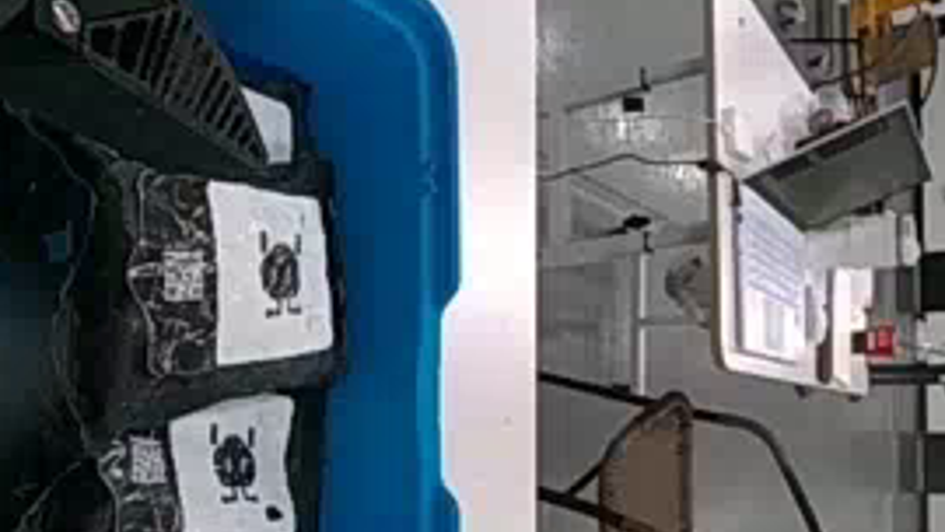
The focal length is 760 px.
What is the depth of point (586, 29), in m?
2.253
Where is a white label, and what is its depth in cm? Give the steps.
Position in the image: (267, 225)
Opposite edges: (266, 194), (276, 358)
Span in the image = sqrt((276 - 266)**2 + (358 - 194)**2) = 164 px
Actual span ~ 5.8 cm
Depth = focal length * actual span / span in the image = 760 * 5.8 / 164 = 26.9 cm
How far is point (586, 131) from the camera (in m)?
2.217
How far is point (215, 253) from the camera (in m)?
0.244
